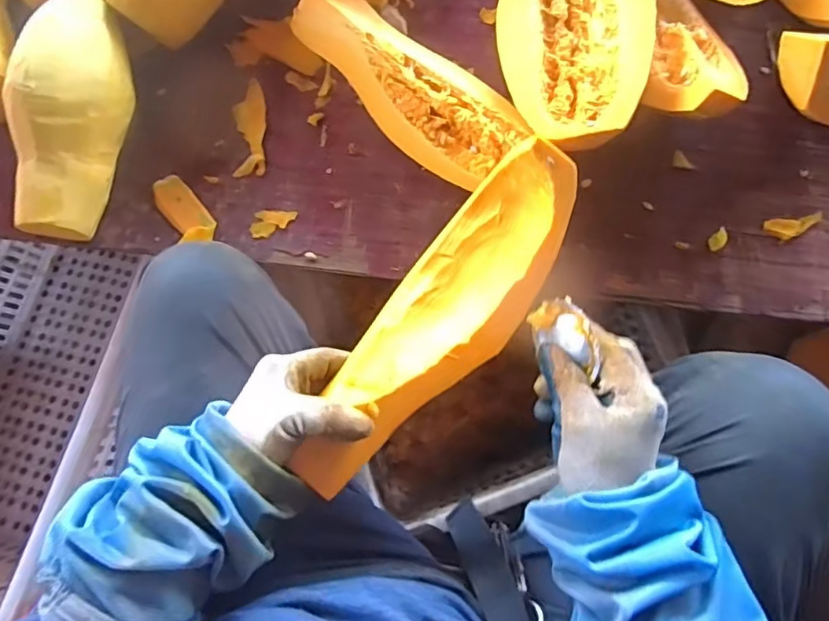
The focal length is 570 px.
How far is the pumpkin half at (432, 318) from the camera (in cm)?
45.6
